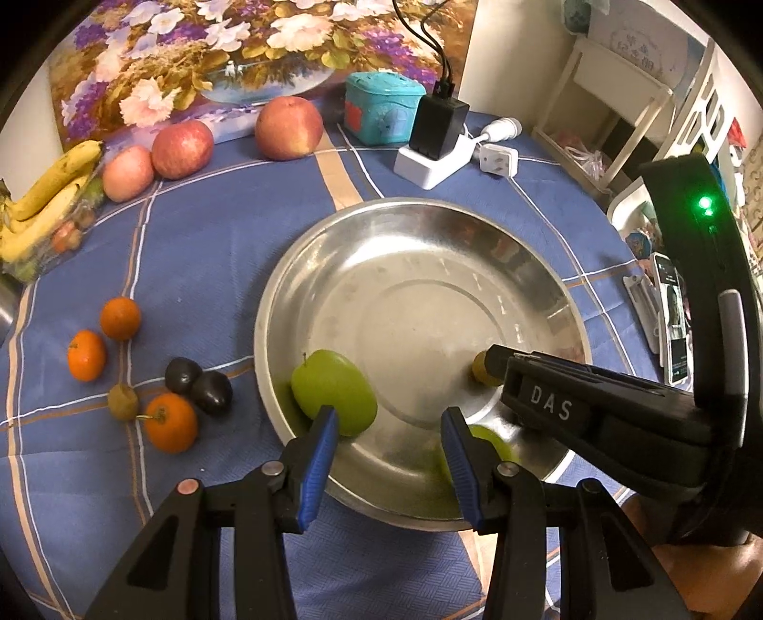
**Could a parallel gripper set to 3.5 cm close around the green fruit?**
no

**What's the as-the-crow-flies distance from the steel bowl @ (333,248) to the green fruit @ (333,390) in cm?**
10.7

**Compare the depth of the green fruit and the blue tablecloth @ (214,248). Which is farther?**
blue tablecloth

